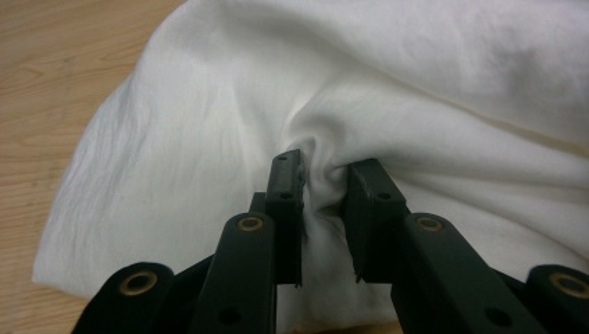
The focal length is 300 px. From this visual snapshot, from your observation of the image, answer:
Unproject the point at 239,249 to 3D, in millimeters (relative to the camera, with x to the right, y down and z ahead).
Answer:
(-11, 17, 62)

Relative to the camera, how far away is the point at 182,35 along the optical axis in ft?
0.46

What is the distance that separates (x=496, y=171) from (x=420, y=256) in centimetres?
4.8

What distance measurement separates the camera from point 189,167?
0.371 feet

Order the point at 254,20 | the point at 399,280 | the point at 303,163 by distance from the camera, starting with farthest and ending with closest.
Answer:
the point at 254,20, the point at 303,163, the point at 399,280

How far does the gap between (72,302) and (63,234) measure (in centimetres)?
2.5

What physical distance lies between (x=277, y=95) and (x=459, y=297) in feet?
0.30

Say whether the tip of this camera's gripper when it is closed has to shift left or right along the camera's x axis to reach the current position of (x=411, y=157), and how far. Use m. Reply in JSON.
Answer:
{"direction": "right", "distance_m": 0.027}

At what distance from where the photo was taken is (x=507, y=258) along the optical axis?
0.272 feet

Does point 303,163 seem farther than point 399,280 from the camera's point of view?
Yes

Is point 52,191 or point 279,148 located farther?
point 52,191

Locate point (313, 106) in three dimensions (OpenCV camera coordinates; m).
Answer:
(0.007, -0.022, 0.111)

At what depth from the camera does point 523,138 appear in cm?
9.3

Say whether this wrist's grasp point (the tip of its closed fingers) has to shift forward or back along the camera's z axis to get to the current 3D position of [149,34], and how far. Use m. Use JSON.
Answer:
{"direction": "forward", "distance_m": 0.070}

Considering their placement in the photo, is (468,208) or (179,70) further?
(179,70)

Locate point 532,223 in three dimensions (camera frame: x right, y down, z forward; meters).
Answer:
(0.066, 0.016, 0.084)

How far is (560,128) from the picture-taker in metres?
0.09

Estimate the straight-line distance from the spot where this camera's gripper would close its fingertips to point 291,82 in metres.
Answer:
0.04

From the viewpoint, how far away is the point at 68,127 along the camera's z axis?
0.16 m

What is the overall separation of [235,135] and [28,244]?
104 millimetres

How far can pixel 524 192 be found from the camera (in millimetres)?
88

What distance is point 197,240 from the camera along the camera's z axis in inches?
3.93

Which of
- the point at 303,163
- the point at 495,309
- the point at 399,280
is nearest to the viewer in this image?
the point at 495,309

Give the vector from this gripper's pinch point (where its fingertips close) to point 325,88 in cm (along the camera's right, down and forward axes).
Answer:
(0.2, -3.7, 0.1)

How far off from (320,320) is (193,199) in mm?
58

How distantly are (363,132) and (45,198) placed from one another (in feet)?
0.48

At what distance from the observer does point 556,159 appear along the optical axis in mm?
88
